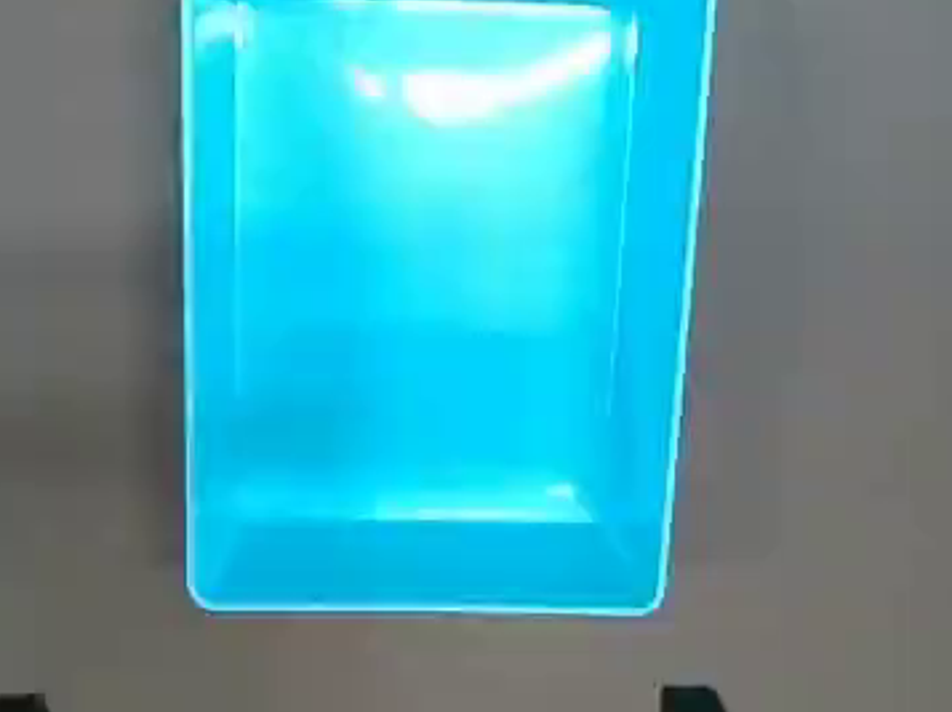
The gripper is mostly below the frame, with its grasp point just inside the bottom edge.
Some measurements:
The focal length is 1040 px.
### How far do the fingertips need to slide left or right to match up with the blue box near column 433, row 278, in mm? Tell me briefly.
Estimate: 13 mm right.

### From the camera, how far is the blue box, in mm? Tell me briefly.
Approximately 582 mm.

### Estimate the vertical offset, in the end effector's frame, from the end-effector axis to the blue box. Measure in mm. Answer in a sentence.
The blue box is 37 mm up.

